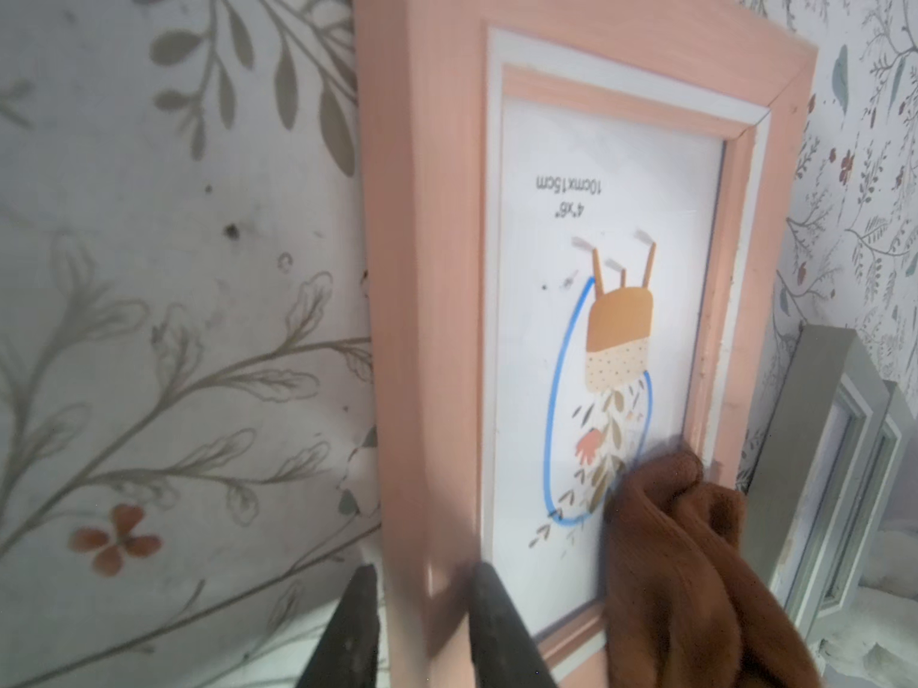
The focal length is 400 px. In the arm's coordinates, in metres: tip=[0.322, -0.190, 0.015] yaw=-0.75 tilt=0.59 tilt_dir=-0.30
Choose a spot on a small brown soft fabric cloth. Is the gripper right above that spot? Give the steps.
Small brown soft fabric cloth: pixel (707, 649)
Spot straight below the gripper: (433, 584)
Gap right in the picture ≈ 0.077 m
Gap up in the picture ≈ -0.034 m
Picture right, in the arm's axes = (cos(yaw), sin(yaw)) = (cos(-0.75), sin(-0.75)) = (0.732, -0.682)
Picture up, in the arm's axes = (-sin(yaw), cos(yaw)) = (0.682, 0.732)
Move = gap right · picture right + gap up · picture up = 0.077 · (0.732, -0.682) + (-0.034) · (0.682, 0.732) = (0.033, -0.077) m
Target = tip + move = (0.322, -0.190) + (0.033, -0.077) = (0.355, -0.267) m
Length of the move = √(0.033² + (-0.077)²) = 0.084 m
Lined up (within 0.02 m)? 0.084 ≥ 0.02, so no
